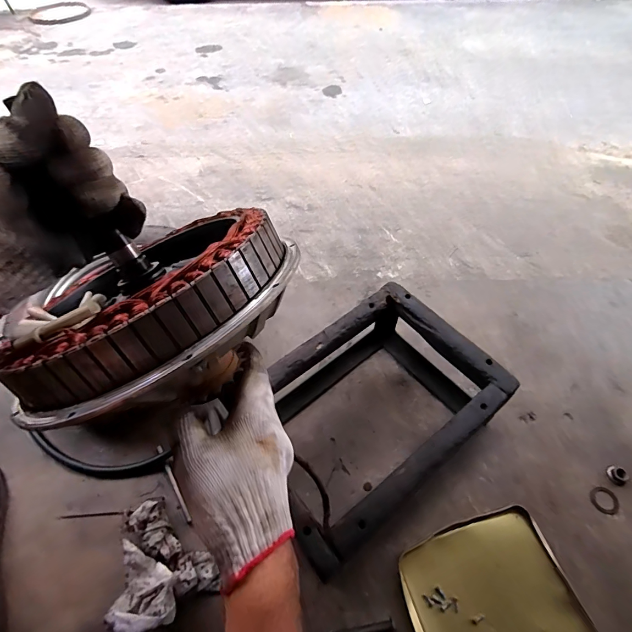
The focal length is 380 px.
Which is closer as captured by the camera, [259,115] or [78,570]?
[78,570]

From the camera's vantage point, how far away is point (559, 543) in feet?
1.820

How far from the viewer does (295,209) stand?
43.29 inches

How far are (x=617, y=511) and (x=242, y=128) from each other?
1887 mm

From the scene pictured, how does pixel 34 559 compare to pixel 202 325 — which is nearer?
pixel 202 325

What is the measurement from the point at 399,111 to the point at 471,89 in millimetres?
544

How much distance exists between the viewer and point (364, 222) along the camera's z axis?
103.8 cm

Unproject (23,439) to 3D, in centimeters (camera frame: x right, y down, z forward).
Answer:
(-51.4, 21.7, 66.1)

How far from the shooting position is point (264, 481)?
24.8 cm

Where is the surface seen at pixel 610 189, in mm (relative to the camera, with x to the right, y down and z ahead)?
(976, -420, 1248)

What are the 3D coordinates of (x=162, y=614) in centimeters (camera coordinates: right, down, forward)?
(-18.8, 36.7, 46.3)

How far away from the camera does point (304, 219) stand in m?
1.059

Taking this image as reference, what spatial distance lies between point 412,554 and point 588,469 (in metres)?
0.328

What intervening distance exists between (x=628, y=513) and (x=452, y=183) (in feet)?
3.184

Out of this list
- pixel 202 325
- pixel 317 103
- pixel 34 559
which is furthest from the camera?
pixel 317 103

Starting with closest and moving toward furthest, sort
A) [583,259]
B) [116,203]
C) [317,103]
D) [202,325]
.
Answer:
1. [202,325]
2. [116,203]
3. [583,259]
4. [317,103]

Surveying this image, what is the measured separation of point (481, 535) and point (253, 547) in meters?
0.465

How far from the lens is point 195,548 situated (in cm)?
55.3

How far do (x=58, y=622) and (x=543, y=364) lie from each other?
87.1 cm

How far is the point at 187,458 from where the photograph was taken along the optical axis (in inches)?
9.48

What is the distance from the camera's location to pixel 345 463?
62.2cm

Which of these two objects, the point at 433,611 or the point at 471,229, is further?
the point at 471,229

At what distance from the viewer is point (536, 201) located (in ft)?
3.841
